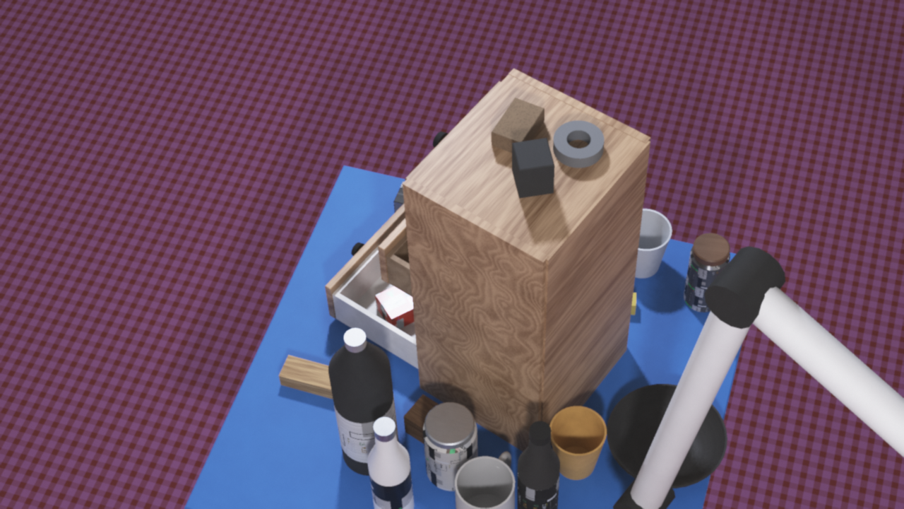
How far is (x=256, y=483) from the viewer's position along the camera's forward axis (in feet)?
7.52

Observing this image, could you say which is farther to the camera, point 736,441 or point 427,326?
point 736,441

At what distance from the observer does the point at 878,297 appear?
11.402 feet

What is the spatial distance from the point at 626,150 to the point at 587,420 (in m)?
0.46

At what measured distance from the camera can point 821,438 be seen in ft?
10.68

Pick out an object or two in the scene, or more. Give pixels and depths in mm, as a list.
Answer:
- block (306, 376): 2372 mm
- mug (486, 483): 2240 mm

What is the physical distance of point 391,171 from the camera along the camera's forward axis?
374.6 cm

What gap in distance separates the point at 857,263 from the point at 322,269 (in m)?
1.54

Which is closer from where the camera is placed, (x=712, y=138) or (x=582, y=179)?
(x=582, y=179)

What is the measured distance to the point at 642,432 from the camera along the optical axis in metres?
2.32

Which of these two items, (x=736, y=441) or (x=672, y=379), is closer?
(x=672, y=379)

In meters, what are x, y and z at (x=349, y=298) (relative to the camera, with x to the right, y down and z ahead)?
(-0.165, 0.071, 2.443)

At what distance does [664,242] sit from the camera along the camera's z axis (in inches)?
97.55

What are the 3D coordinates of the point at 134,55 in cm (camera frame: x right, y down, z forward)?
(-84.4, -52.9, 401.6)

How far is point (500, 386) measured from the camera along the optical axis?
2208 millimetres

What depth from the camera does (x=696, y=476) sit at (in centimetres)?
225.1

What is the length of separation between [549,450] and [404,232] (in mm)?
385

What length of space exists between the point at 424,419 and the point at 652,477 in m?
0.47
